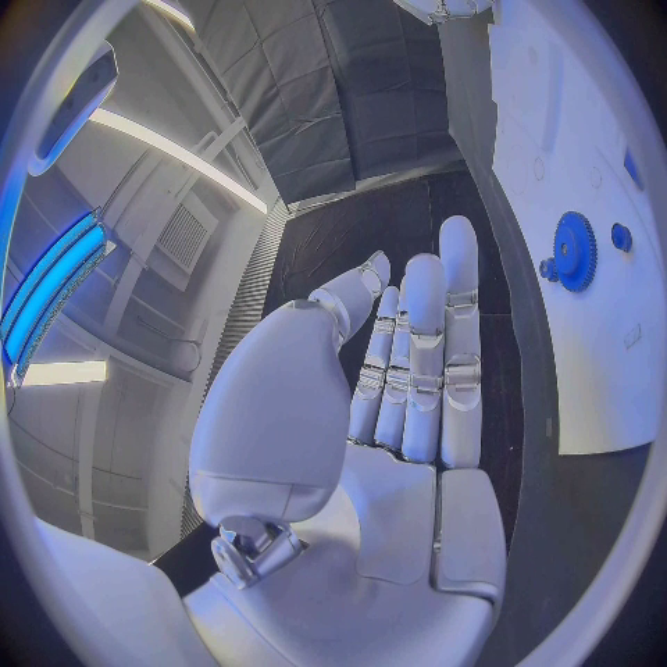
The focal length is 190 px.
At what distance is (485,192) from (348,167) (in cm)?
103.7

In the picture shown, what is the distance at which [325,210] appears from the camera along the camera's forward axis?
124.3 centimetres

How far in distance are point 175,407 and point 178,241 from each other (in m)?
1.288

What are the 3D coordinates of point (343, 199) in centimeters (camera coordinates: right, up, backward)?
(5.0, 76.6, -120.1)

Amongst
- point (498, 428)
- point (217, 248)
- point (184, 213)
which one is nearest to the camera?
point (498, 428)

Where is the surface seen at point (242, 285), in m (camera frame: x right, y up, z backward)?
(-0.779, 0.326, -1.423)

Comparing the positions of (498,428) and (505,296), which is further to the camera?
(505,296)

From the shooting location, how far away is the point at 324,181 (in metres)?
1.165

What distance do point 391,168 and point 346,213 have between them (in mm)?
396

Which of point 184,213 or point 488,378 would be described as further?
point 184,213

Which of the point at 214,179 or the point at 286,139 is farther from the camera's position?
the point at 214,179

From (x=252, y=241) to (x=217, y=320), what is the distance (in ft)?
2.317

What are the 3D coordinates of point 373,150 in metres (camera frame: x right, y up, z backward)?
(0.227, 0.923, -0.954)

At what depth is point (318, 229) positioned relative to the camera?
119.8cm

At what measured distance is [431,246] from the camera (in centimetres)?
80.8

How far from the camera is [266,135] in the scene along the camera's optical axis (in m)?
0.886

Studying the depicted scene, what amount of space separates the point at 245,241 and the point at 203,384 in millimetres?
1210

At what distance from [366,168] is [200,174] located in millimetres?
1289

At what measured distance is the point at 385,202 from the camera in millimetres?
1023

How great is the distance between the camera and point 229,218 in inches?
78.12

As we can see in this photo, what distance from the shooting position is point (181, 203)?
134.1cm

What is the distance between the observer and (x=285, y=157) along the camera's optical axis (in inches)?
40.53

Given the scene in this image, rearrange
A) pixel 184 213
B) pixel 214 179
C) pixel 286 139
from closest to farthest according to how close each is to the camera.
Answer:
1. pixel 286 139
2. pixel 214 179
3. pixel 184 213
